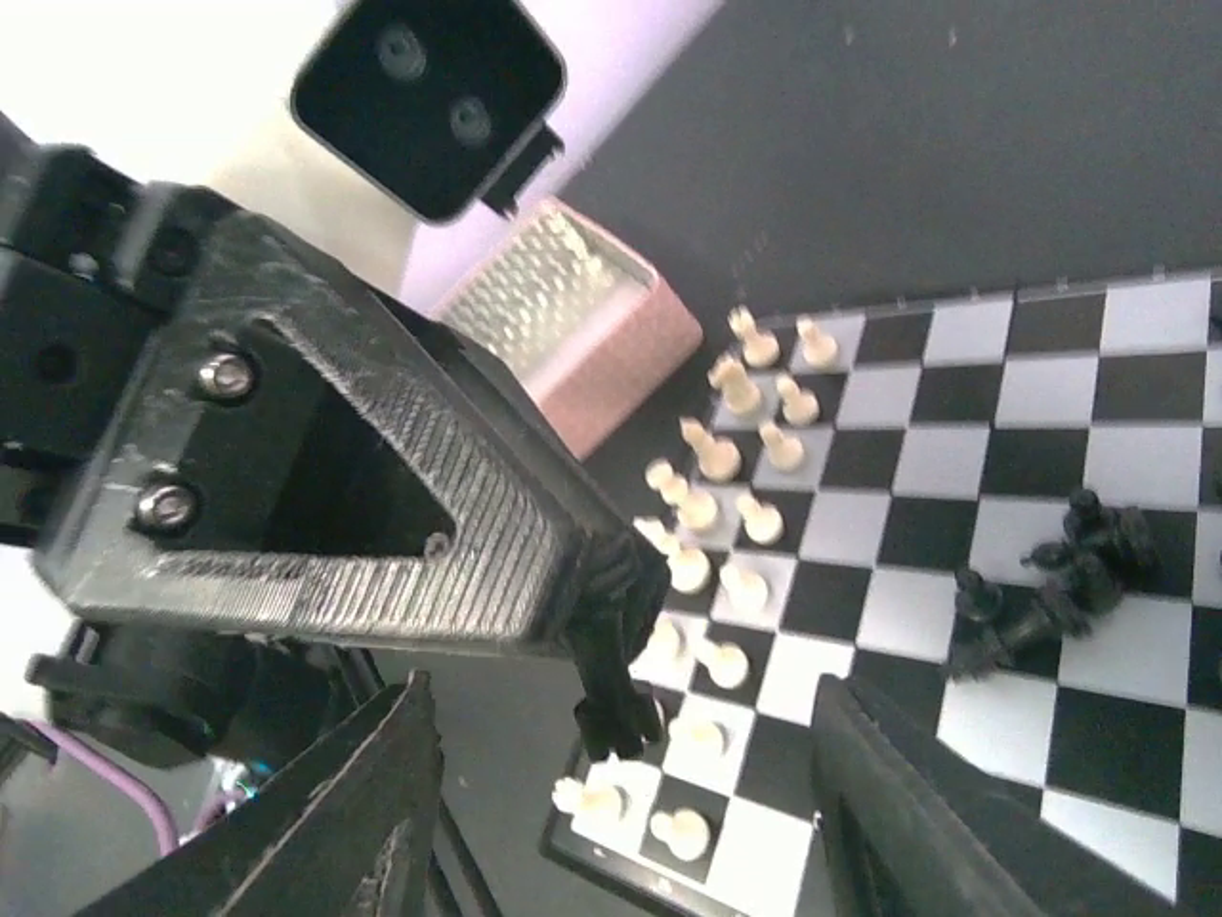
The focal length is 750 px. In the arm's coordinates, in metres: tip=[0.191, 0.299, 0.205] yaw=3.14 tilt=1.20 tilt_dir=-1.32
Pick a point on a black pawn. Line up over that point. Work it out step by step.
Black pawn: pixel (978, 600)
Going straight down, the gripper lands at: (624, 720)
Gap right in the picture ≈ 0.030 m
Gap up in the picture ≈ 0.086 m
Picture right, in the arm's axes = (cos(yaw), sin(yaw)) = (cos(3.14), sin(3.14)) = (-1.000, 0.002)
Picture up, in the arm's axes = (-sin(yaw), cos(yaw)) = (-0.002, -1.000)
Move = gap right × picture right + gap up × picture up = 0.030 × (-1.000, 0.002) + 0.086 × (-0.002, -1.000) = (-0.030, -0.086) m
Target = tip + move = (0.191, 0.299) + (-0.030, -0.086) = (0.161, 0.213) m
Length of the move = √((-0.030)² + (-0.086)²) = 0.091 m
Lined up to begin with (within 0.02 m)? 0.091 ≥ 0.02, so no
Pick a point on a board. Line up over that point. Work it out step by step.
Board: pixel (974, 409)
Going straight down, the gripper lands at: (624, 720)
Gap right in the picture ≈ 0.051 m
Gap up in the picture ≈ 0.167 m
Picture right, in the arm's axes = (cos(yaw), sin(yaw)) = (cos(3.14), sin(3.14)) = (-1.000, 0.002)
Picture up, in the arm's axes = (-sin(yaw), cos(yaw)) = (-0.002, -1.000)
Move = gap right × picture right + gap up × picture up = 0.051 × (-1.000, 0.002) + 0.167 × (-0.002, -1.000) = (-0.051, -0.167) m
Target = tip + move = (0.191, 0.299) + (-0.051, -0.167) = (0.140, 0.132) m
Length of the move = √((-0.051)² + (-0.167)²) = 0.175 m
Lined up to begin with (within 0.02 m)? 0.175 ≥ 0.02, so no
